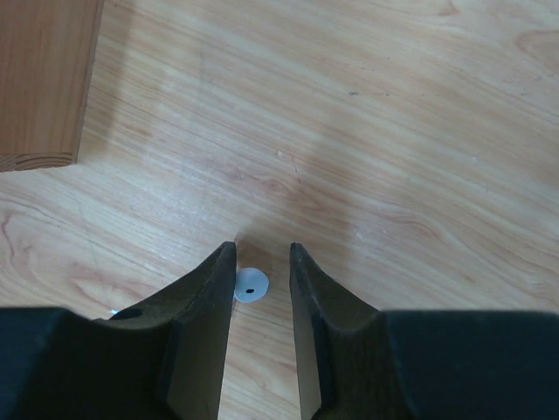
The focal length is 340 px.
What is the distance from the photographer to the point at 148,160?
0.499 ft

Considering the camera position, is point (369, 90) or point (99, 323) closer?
point (99, 323)

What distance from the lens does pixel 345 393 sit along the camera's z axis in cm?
5.4

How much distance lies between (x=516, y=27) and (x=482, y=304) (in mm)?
111

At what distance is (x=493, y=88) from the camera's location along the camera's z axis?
13.1 cm

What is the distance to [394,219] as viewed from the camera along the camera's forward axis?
0.474ft

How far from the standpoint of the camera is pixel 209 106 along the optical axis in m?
0.145

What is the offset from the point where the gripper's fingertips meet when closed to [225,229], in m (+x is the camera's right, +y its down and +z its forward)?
(-0.017, -0.010, 0.005)

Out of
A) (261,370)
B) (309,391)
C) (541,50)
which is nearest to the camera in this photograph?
(309,391)

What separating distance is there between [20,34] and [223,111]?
7.2 centimetres

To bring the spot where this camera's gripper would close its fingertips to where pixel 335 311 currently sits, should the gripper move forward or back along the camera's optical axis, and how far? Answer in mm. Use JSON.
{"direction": "back", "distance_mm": 71}

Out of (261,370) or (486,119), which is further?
(261,370)

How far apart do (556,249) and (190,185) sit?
0.157 meters

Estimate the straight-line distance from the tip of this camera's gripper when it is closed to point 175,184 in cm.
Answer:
5.0

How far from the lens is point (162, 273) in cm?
16.1

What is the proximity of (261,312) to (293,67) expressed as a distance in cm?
10.9

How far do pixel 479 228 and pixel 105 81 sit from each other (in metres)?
0.172

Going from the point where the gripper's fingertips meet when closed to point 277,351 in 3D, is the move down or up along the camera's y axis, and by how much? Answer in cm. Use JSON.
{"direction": "down", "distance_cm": 4.9}

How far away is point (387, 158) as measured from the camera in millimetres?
140

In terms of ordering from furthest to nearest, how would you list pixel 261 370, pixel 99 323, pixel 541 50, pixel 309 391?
1. pixel 261 370
2. pixel 541 50
3. pixel 309 391
4. pixel 99 323

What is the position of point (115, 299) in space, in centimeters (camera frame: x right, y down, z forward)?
(-7.9, 4.5, 16.6)

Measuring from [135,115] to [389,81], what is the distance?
0.357 feet

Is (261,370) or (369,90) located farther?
(261,370)

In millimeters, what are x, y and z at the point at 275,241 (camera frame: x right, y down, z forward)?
(-1, 15, 152)

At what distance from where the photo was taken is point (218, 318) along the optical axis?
108 millimetres

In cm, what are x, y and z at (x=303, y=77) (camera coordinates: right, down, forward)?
(1.1, -5.3, 13.8)

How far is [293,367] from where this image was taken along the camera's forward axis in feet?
0.532
